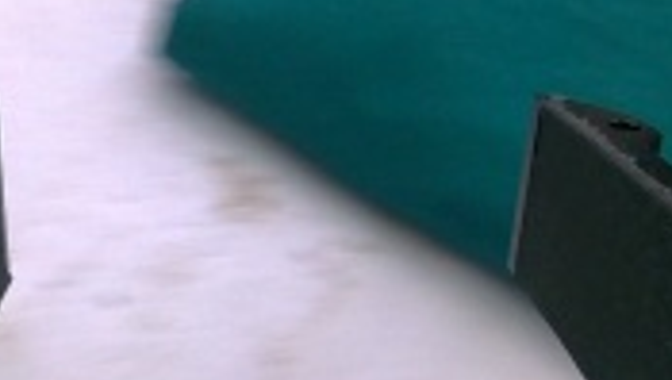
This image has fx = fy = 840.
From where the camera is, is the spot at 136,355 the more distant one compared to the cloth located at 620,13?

No

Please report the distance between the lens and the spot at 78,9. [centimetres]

Approx. 25 centimetres

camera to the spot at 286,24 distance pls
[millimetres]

Approx. 215 millimetres

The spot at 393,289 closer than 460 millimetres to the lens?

Yes

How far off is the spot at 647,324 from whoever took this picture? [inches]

Approx. 4 inches

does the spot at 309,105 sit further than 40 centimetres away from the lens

No

